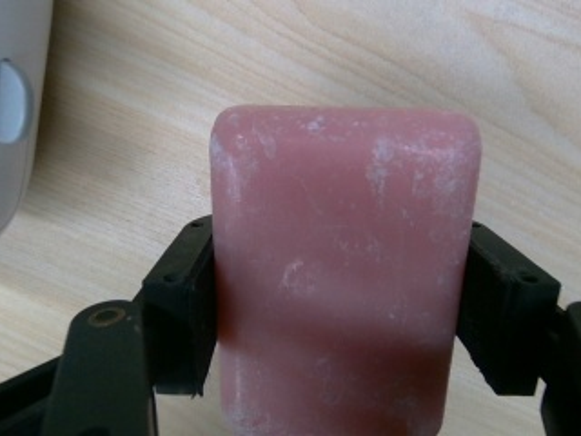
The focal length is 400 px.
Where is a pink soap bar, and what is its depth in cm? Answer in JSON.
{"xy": [344, 184], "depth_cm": 7.1}
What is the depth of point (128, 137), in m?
0.143
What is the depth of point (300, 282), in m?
0.077
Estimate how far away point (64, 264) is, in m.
0.161
